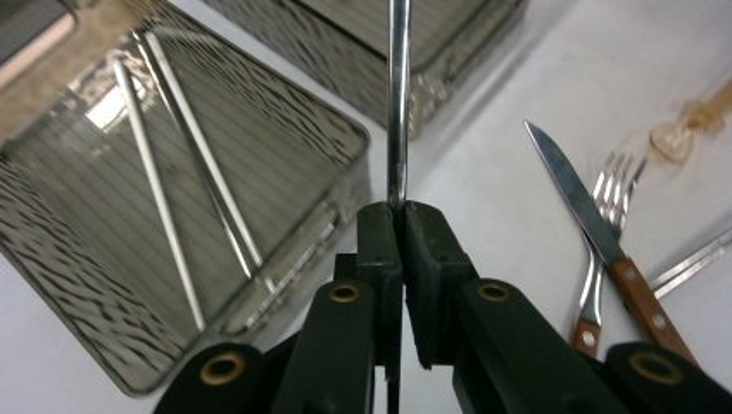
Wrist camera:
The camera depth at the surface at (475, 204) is 246 millimetres.
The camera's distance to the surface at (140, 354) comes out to 179 millimetres.
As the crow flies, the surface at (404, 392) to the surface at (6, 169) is 320 millimetres.
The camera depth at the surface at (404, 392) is 212 millimetres.
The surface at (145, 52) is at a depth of 301 millimetres.
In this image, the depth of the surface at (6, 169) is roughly 272 millimetres.
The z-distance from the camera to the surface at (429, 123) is 267 millimetres.
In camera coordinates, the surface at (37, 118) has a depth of 294 millimetres.
